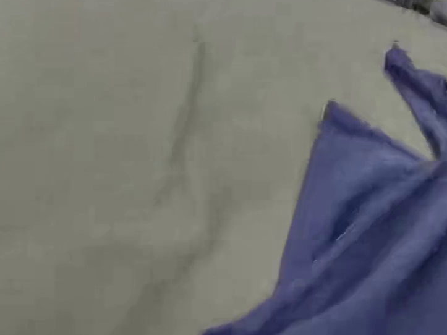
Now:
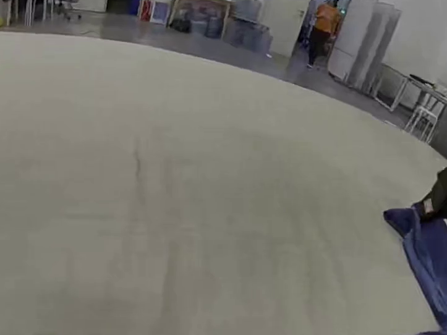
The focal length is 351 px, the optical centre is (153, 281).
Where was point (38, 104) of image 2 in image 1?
out of view
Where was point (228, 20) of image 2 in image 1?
out of view
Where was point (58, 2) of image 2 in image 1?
out of view
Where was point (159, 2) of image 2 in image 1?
out of view
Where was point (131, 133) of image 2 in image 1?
out of view
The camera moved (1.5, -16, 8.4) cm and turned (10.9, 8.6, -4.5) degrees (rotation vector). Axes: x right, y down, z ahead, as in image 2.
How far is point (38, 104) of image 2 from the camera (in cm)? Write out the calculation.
In image 1: out of view, so can't triangulate
Depth: about 46.0 cm
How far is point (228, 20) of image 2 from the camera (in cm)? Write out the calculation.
In image 1: out of view, so can't triangulate
Depth: about 478.8 cm
